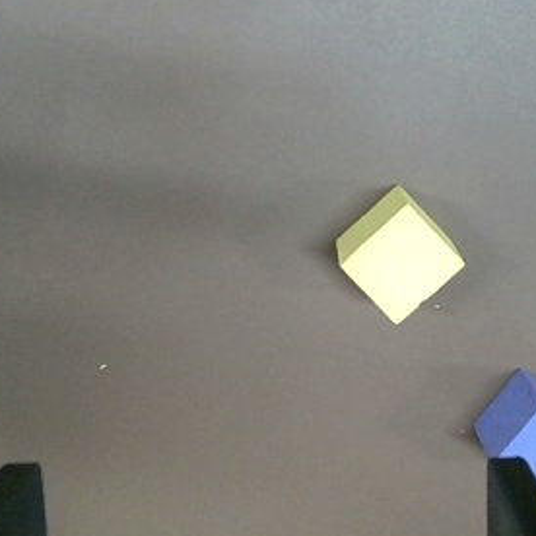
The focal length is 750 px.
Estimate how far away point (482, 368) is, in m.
0.582
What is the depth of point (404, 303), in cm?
50.7
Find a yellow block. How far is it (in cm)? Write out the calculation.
Position in the image: (401, 259)
Endpoints: (361, 289), (434, 222)
Apparent size = sqrt((434 - 361)^2 + (289 - 222)^2) = 99 px
True size: about 6.6 cm
Distance = focal length * true size / apparent size = 750 * 6.6 / 99 = 50.0 cm
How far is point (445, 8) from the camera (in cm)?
52.1
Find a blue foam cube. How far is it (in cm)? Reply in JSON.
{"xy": [531, 424], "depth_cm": 52.8}
